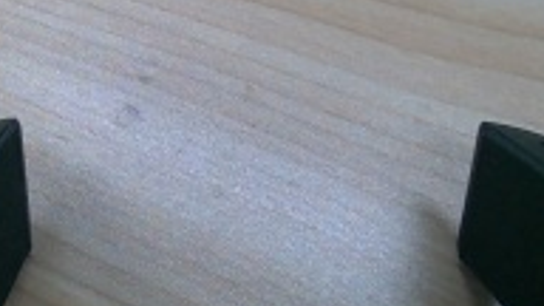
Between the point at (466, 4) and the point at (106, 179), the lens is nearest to the point at (106, 179).
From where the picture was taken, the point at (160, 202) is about 106 mm away.
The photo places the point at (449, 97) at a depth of 121 mm.
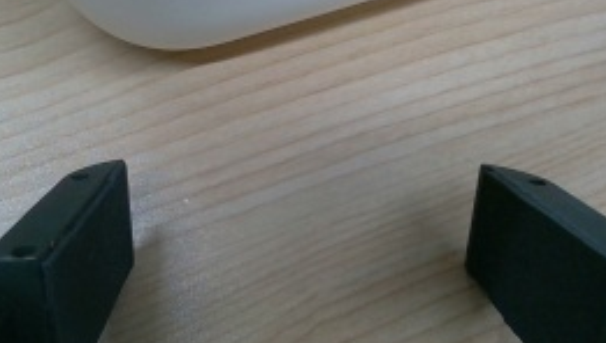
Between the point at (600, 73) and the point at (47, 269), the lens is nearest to the point at (47, 269).
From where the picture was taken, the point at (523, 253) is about 79 mm away.
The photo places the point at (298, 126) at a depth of 124 mm.
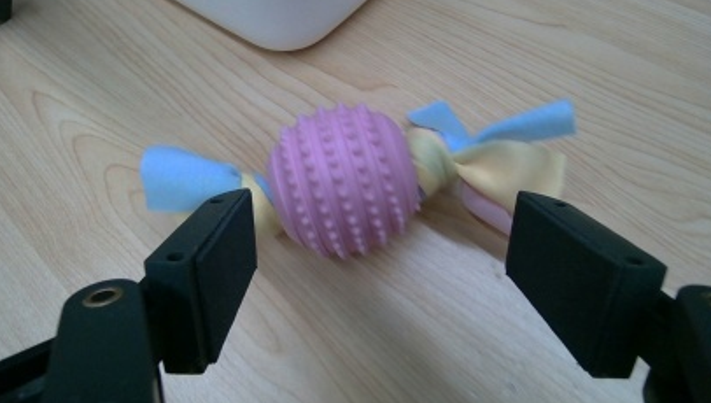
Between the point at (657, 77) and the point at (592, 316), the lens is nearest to the point at (592, 316).
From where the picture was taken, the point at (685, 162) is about 177 mm away.
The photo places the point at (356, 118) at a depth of 130 mm.
